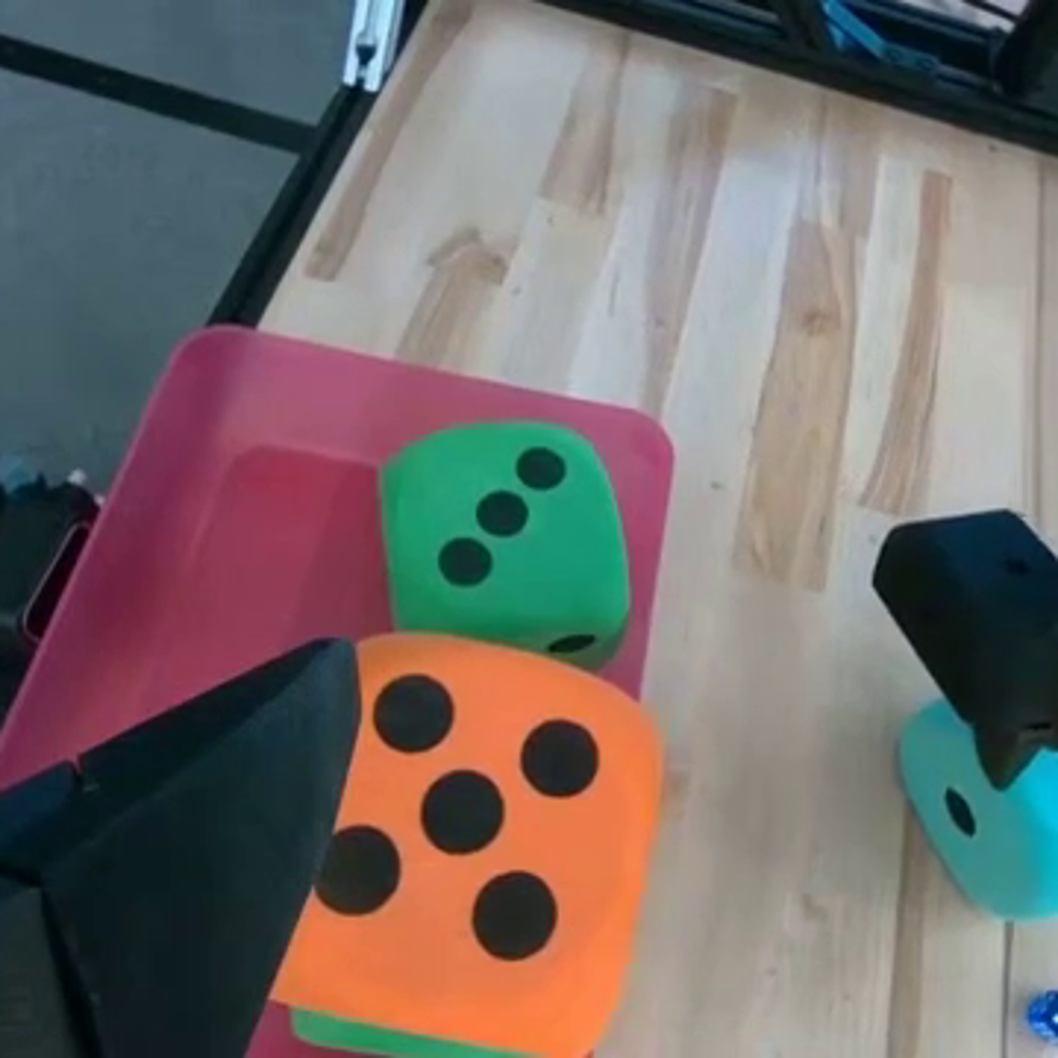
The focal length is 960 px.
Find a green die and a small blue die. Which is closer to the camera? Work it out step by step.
Green die: at (501, 515), depth ≈ 31.5 cm
Small blue die: at (1047, 1012), depth ≈ 34.7 cm
Depths: 31.5 < 34.7
Closer: green die
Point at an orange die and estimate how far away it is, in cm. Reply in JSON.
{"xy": [459, 944], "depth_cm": 18.6}
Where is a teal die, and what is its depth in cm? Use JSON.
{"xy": [1009, 836], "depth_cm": 31.8}
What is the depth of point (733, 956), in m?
0.344
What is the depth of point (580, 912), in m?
0.193
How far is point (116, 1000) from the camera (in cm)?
6.5
